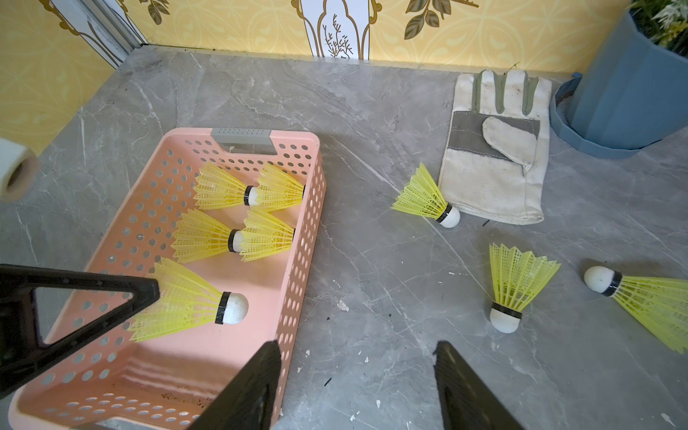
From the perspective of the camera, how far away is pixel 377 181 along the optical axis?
35.1 centimetres

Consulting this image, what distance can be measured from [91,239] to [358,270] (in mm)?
402

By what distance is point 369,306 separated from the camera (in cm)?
28.1

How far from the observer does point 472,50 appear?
1.428 ft

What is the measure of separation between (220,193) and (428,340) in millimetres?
303

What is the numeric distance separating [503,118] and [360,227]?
0.891 ft

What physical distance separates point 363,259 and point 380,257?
0.02 meters

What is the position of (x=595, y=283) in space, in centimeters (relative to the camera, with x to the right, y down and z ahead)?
(25.5, 6.5, 25.2)

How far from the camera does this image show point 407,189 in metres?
0.28

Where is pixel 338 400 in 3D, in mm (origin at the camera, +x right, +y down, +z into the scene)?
(-14, 175, 246)

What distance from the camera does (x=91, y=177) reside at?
41.0cm

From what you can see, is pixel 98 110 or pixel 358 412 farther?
pixel 98 110

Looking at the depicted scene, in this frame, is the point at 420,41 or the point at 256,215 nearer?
the point at 256,215

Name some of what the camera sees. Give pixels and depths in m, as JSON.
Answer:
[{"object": "table", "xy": [372, 260], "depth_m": 0.302}, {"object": "work glove", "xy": [496, 168], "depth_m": 0.336}]

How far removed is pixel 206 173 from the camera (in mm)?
308

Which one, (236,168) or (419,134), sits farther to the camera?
(419,134)

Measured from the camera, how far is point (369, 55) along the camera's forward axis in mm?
484

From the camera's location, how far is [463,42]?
1.411 ft
